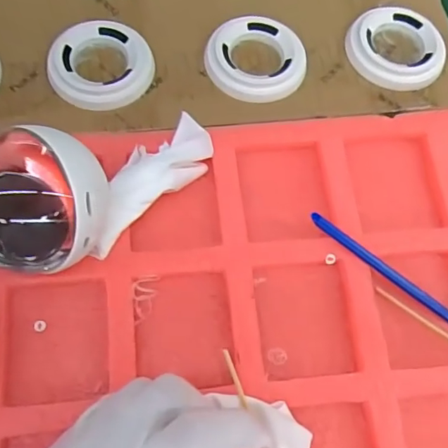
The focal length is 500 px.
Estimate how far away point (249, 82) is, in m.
0.36
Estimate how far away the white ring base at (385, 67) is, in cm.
37.2
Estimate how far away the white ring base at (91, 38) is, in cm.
35.2
